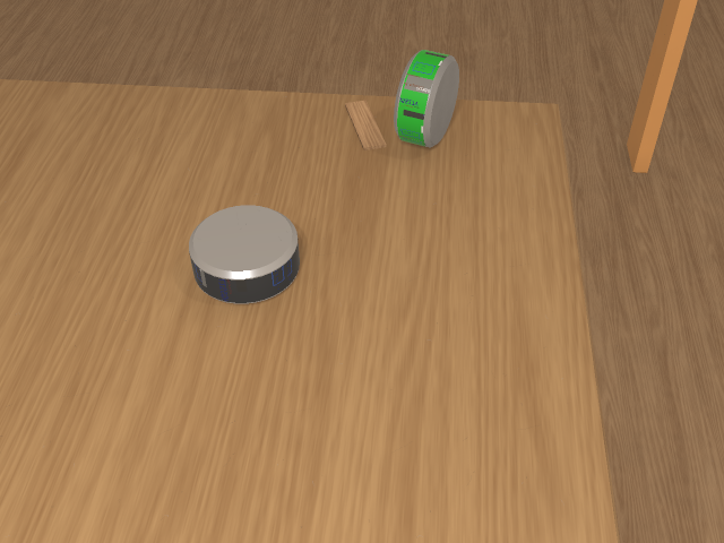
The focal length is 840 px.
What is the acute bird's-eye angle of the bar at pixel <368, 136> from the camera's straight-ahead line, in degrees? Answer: 14 degrees
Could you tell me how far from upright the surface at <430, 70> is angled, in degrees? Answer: 70 degrees
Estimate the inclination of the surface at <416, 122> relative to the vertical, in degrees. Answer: 2 degrees
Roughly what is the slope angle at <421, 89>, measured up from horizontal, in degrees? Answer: 47 degrees
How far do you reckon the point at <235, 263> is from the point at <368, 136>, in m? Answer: 0.232 m
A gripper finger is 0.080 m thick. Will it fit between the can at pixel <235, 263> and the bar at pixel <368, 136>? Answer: Yep
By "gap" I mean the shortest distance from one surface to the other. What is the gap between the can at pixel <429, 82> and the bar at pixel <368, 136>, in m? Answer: 0.015 m
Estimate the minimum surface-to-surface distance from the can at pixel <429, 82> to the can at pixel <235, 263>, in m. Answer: 0.150 m
